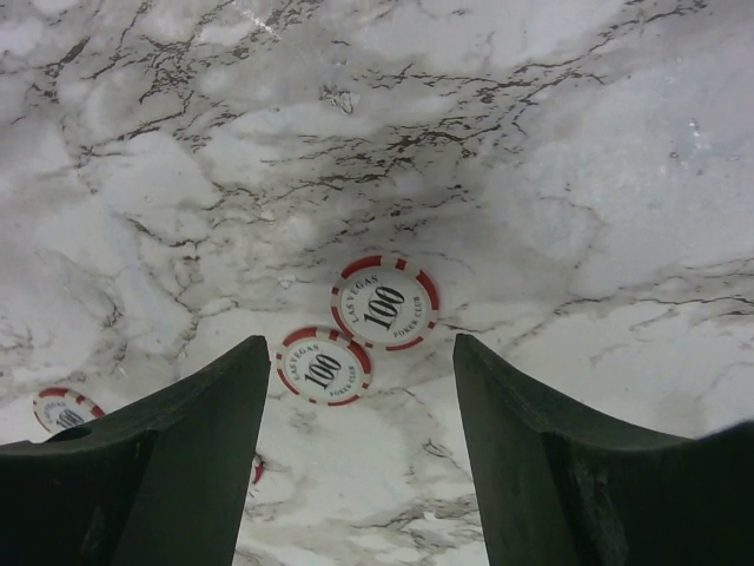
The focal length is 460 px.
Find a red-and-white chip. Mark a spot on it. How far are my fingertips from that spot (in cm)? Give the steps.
Where the fingertips would meet: pixel (361, 346), depth ≈ 14.9 cm
Red-and-white chip: pixel (385, 300), depth ≈ 17.2 cm
Forward = object depth − fingertip depth = 17.2 − 14.9 = 2.3 cm
Right of the fingertips ≈ 0.8 cm
Down from the fingertips ≈ -1.4 cm
Straight-line distance = √(forward² + right² + down²) = √(2.3² + 0.8² + (-1.4)²) = 2.8 cm
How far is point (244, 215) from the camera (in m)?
0.16
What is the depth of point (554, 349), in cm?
17.2
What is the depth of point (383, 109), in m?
0.14
